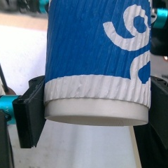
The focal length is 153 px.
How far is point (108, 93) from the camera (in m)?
0.070
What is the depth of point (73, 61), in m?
0.074
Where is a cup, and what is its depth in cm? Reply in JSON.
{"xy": [98, 52], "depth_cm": 7.2}
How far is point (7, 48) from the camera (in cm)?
40.3
